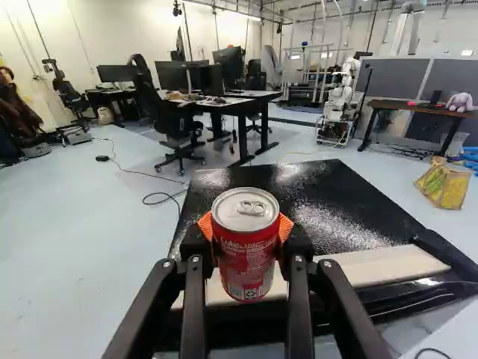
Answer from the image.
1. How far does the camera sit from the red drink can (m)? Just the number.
0.142
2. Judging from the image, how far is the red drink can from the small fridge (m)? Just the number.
0.299
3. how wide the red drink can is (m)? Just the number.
0.045
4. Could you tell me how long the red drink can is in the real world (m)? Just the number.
0.112
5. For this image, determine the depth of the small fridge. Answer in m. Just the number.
0.390
